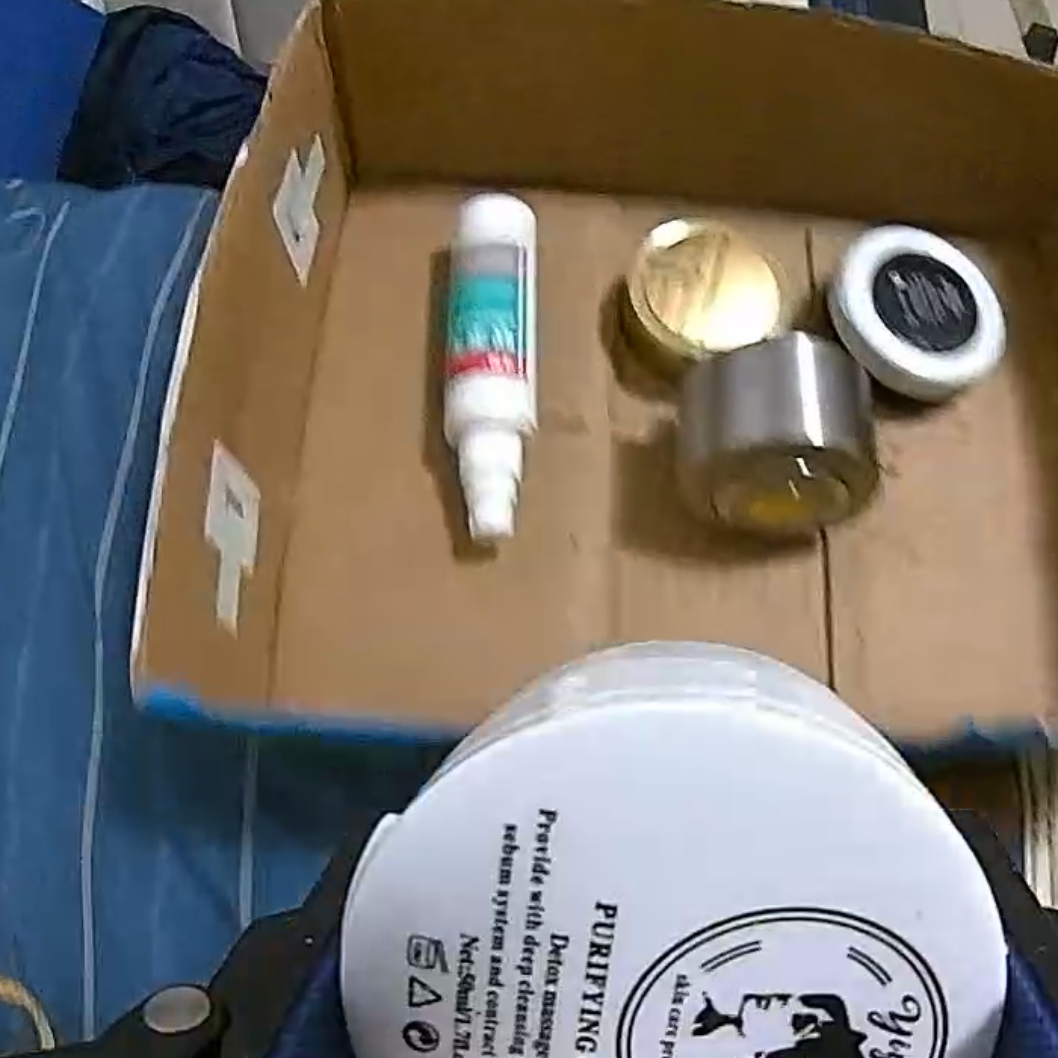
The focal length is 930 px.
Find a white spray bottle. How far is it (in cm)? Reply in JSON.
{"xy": [487, 361], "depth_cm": 31.6}
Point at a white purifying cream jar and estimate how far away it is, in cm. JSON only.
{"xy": [671, 951], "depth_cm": 8.2}
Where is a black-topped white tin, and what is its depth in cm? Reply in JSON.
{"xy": [921, 309], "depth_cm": 35.0}
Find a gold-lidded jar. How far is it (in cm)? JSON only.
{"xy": [702, 293], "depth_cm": 34.4}
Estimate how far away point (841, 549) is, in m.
0.352
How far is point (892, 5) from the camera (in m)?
1.267
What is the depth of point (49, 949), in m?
0.268
